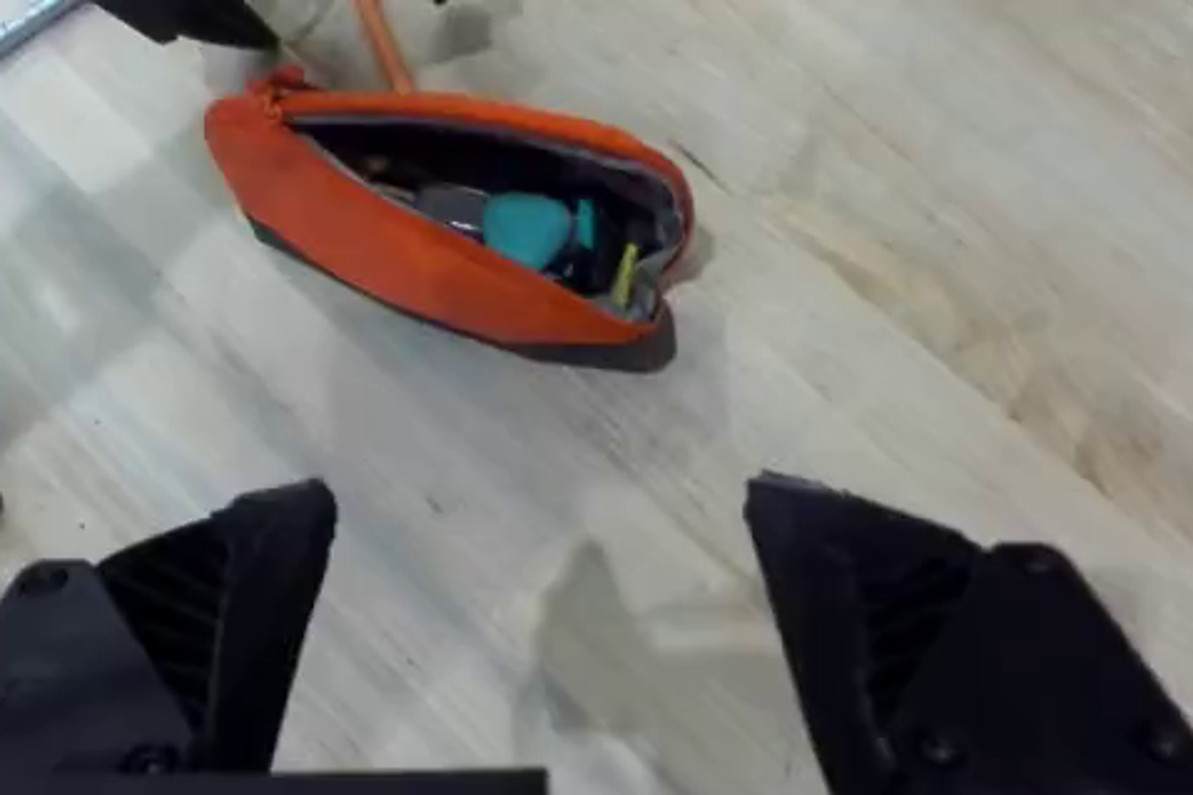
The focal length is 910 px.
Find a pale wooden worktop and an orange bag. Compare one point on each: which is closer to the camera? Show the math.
Pale wooden worktop: pixel (1022, 275), depth ~ 40.8 cm
Orange bag: pixel (449, 238), depth ~ 36.9 cm
Depths: 36.9 < 40.8
Closer to the camera: orange bag
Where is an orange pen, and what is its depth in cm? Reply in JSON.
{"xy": [377, 41], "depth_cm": 47.4}
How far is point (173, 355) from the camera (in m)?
0.49
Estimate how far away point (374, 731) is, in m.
0.45
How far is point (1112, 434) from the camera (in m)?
0.39
